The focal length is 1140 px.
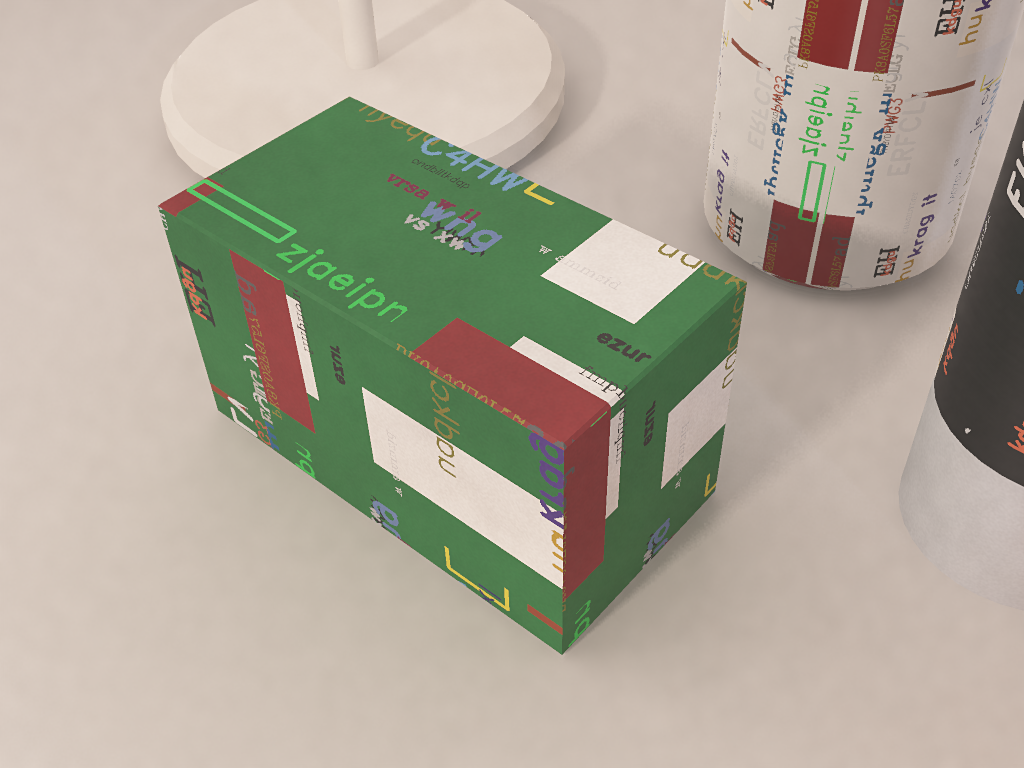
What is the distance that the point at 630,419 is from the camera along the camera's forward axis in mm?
235

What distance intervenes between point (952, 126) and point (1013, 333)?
0.10 metres

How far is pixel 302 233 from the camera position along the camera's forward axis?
0.872 feet

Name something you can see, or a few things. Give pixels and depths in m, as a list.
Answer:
- box [462, 356]: 0.235 m

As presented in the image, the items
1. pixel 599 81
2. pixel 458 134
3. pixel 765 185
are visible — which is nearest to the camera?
pixel 765 185

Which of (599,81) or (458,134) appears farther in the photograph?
(599,81)

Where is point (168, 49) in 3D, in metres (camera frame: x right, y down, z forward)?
(-0.144, -0.140, 0.480)

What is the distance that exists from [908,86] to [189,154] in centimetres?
23.9

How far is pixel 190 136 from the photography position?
0.40 m

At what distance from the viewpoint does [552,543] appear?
0.24 metres

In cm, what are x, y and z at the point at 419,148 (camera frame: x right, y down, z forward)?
(-2.3, -6.0, 29.0)

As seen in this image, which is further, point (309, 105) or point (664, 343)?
point (309, 105)

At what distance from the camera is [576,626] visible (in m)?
0.27

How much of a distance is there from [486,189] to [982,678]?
6.35 inches

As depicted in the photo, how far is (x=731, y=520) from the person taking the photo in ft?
0.97

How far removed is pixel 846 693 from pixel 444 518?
99 millimetres

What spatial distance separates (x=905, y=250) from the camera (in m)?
0.34

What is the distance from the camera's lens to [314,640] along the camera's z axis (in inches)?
10.70
